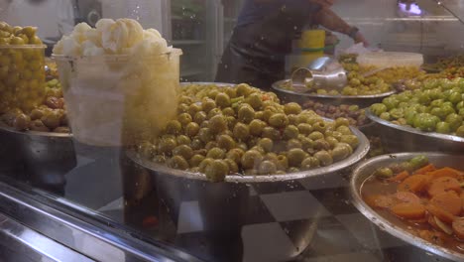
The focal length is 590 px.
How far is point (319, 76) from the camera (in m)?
1.234
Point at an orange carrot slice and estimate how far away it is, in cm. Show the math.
Pixel: (408, 210)
Endpoints: (390, 208), (424, 211)
Apparent size = √((424 - 390)² + (211 - 208)²) = 34 px
True size ≈ 4.5 cm
Distance from the camera = focal length × true size / apparent size = 590 × 4.5 / 34 = 78.1 cm
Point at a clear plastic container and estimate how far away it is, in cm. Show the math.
Pixel: (119, 96)
Endpoints: (66, 101), (178, 90)
Apparent size = √((178 - 66)² + (101 - 90)²) = 113 px
True size ≈ 16.1 cm
Distance from the camera = focal length × true size / apparent size = 590 × 16.1 / 113 = 84.1 cm
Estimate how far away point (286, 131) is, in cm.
84.4
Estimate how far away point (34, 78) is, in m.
1.073
